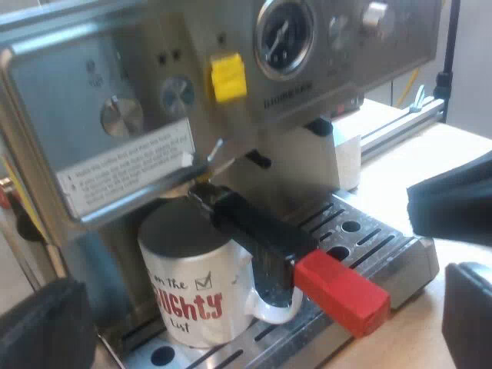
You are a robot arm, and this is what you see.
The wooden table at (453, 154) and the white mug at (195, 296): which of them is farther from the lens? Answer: The wooden table
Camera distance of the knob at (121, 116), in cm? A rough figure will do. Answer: 21 cm
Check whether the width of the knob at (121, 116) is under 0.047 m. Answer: Yep
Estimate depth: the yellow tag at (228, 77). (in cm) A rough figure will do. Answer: 24 cm
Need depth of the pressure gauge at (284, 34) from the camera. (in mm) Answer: 261 mm
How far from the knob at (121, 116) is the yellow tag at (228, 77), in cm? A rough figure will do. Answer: 6 cm
